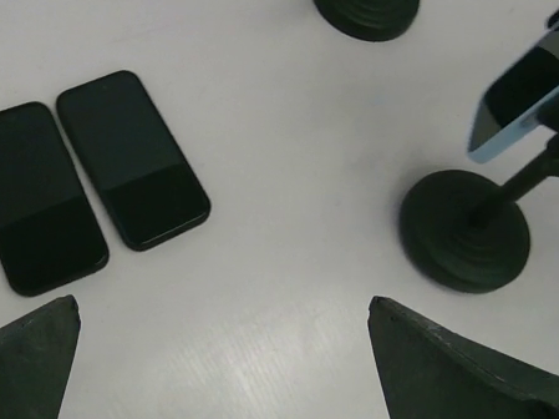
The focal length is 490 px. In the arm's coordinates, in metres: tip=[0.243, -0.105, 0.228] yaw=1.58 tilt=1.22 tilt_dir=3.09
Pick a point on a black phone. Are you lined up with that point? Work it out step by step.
Black phone: pixel (152, 193)
Where the gripper would land if lowered straight down: (179, 373)
Gap right in the image: about -0.026 m
Gap up in the image: about 0.136 m
Image right, in the arm's axes = (cos(yaw), sin(yaw)) = (cos(1.58), sin(1.58)) = (-0.009, 1.000)
Image up, in the arm's axes = (-sin(yaw), cos(yaw)) = (-1.000, -0.009)
Move = gap right * image right + gap up * image up = -0.026 * (-0.009, 1.000) + 0.136 * (-1.000, -0.009) = (-0.136, -0.027) m
Target = tip + move = (0.243, -0.105) + (-0.136, -0.027) = (0.107, -0.132) m
Length of the move = sqrt((-0.136)^2 + (-0.027)^2) = 0.139 m
Lined up (within 0.02 m)? 0.139 >= 0.02, so no
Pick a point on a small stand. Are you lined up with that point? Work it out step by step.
Small stand: pixel (465, 232)
Where the gripper would land if lowered straight down: (179, 373)
Gap right in the image: about 0.230 m
Gap up in the image: about 0.112 m
Image right, in the arm's axes = (cos(yaw), sin(yaw)) = (cos(1.58), sin(1.58)) = (-0.009, 1.000)
Image up, in the arm's axes = (-sin(yaw), cos(yaw)) = (-1.000, -0.009)
Move = gap right * image right + gap up * image up = 0.230 * (-0.009, 1.000) + 0.112 * (-1.000, -0.009) = (-0.114, 0.229) m
Target = tip + move = (0.243, -0.105) + (-0.114, 0.229) = (0.129, 0.124) m
Length of the move = sqrt((-0.114)^2 + 0.229^2) = 0.256 m
Lined up (within 0.02 m)? 0.256 >= 0.02, so no
